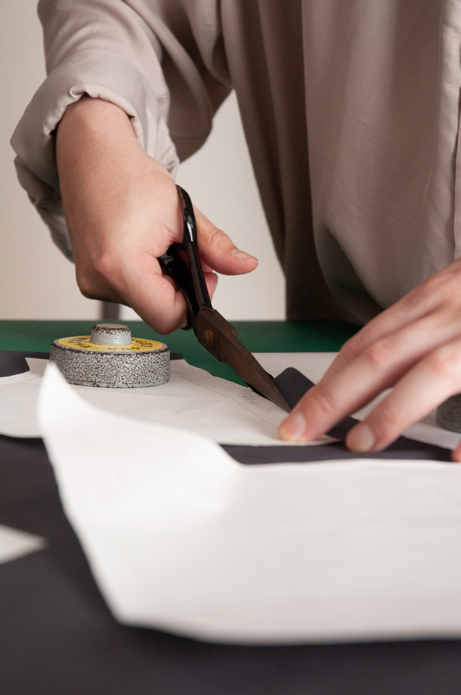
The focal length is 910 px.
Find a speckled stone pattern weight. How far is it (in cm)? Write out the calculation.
Position in the image: (111, 358)
Edge pixels: (50, 354), (168, 363)
Size in pixels = sqrt((168 - 50)^2 + (363 - 354)^2) = 118 px
Actual size ≈ 8.3 cm
Depth = focal length * actual size / size in pixels = 910 * 8.3 / 118 = 64.0 cm
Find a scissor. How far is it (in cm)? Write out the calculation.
Position in the image: (211, 317)
Edge pixels: (176, 186), (287, 411)
Size in pixels = sqrt((287 - 176)^2 + (411 - 186)^2) = 251 px
Actual size ≈ 18.8 cm
Depth = focal length * actual size / size in pixels = 910 * 18.8 / 251 = 68.2 cm
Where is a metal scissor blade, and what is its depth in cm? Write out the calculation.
Position in the image: (236, 355)
Edge pixels: (198, 313), (289, 412)
Size in pixels = sqrt((289 - 198)^2 + (412 - 313)^2) = 134 px
Actual size ≈ 9.4 cm
Depth = focal length * actual size / size in pixels = 910 * 9.4 / 134 = 63.8 cm
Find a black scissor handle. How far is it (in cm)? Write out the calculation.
Position in the image: (190, 267)
Edge pixels: (179, 187), (192, 324)
Size in pixels = sqrt((192 - 179)^2 + (324 - 187)^2) = 138 px
Actual size ≈ 10.9 cm
Depth = focal length * actual size / size in pixels = 910 * 10.9 / 138 = 71.9 cm
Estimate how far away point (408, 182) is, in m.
0.862
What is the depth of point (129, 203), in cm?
71.7
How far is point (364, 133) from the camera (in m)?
0.884
